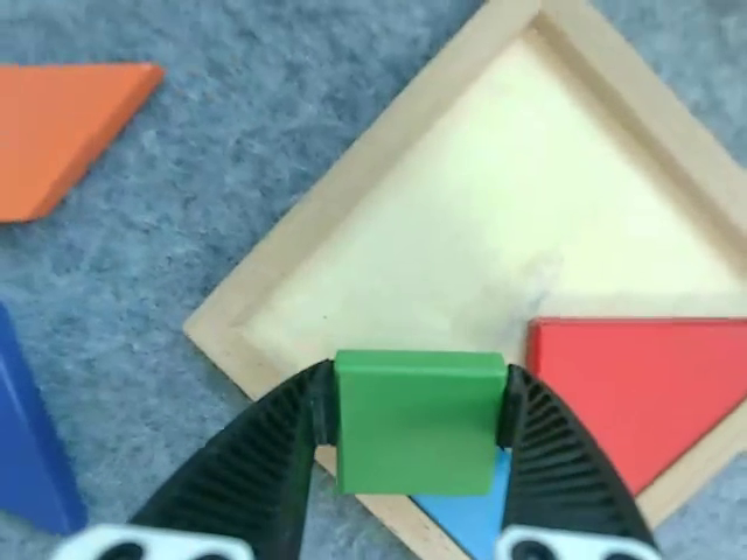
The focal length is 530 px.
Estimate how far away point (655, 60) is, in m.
0.127
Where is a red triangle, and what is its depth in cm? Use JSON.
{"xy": [649, 384], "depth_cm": 12.8}
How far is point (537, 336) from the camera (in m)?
0.128
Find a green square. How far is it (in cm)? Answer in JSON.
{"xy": [418, 411], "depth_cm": 11.3}
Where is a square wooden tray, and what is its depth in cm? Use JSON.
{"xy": [535, 180], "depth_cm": 12.8}
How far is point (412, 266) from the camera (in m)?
0.131
